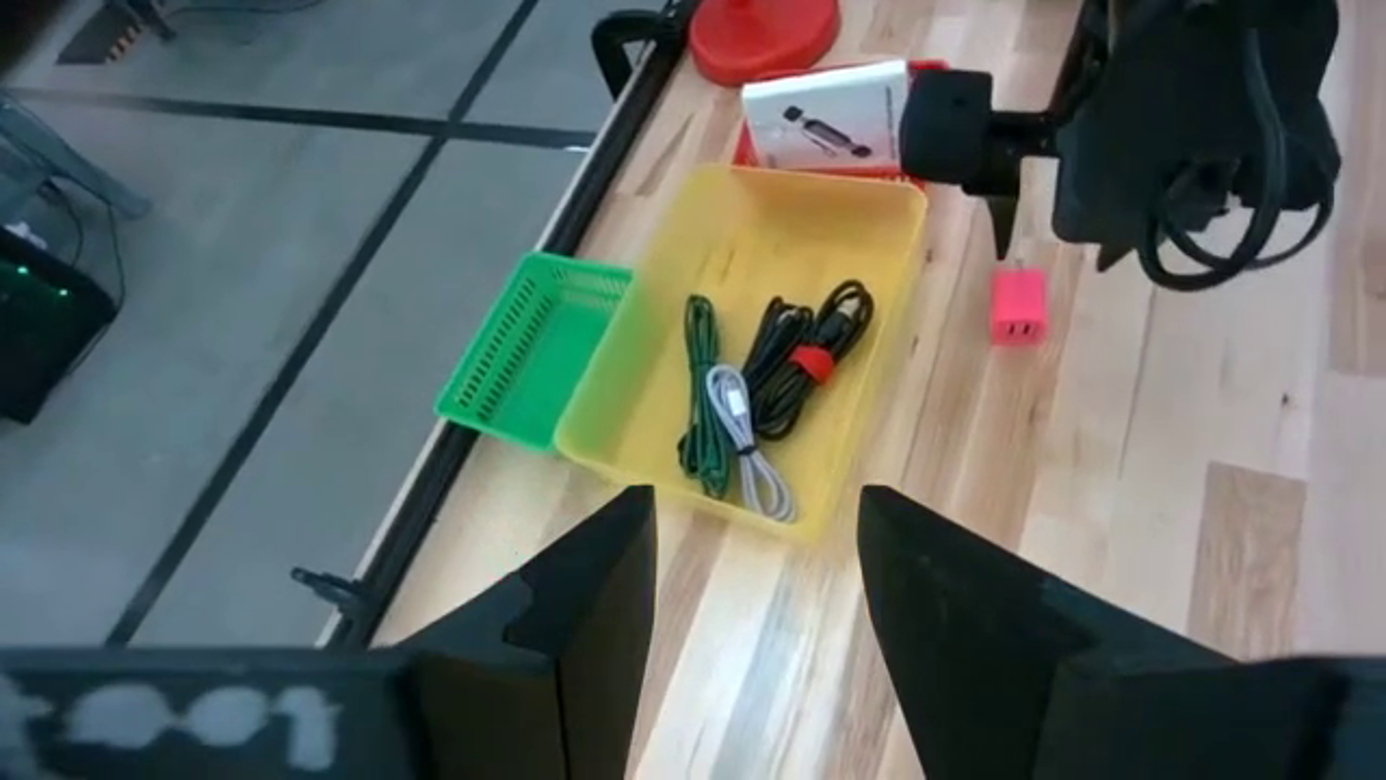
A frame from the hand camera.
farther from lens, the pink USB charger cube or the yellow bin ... yellow bin
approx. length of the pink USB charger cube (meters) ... 0.05
